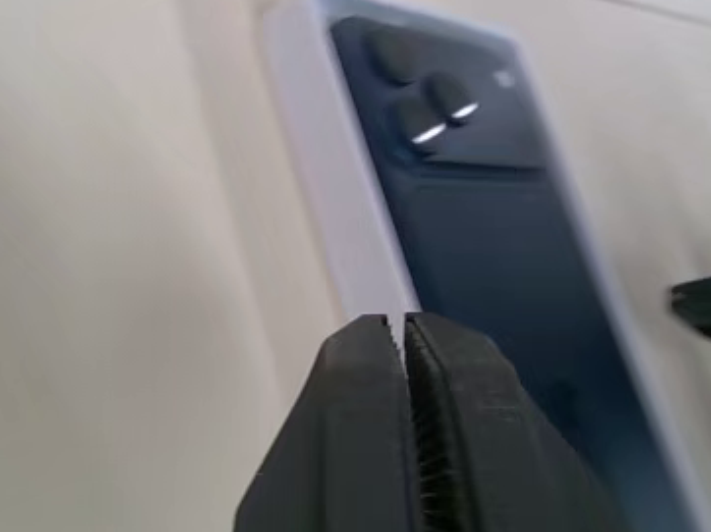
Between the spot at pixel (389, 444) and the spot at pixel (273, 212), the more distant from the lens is the spot at pixel (273, 212).
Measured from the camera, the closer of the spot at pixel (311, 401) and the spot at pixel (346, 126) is the spot at pixel (311, 401).
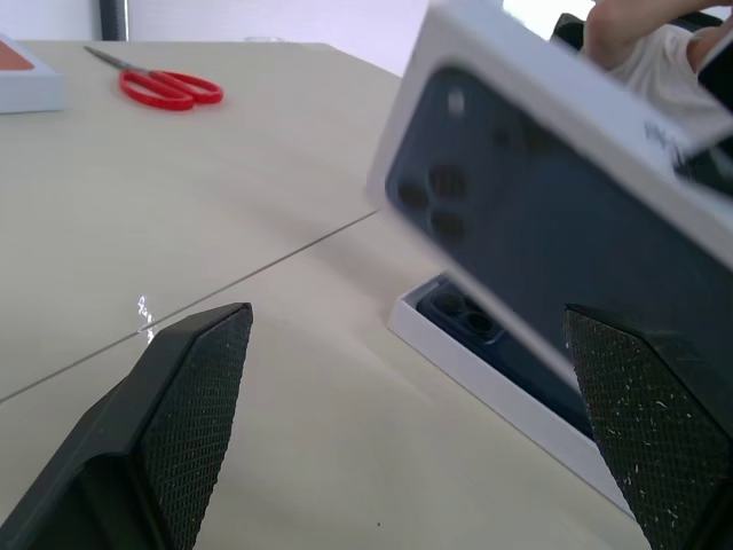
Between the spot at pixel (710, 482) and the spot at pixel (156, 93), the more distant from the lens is the spot at pixel (156, 93).
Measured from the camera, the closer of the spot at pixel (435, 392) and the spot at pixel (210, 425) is the spot at pixel (210, 425).
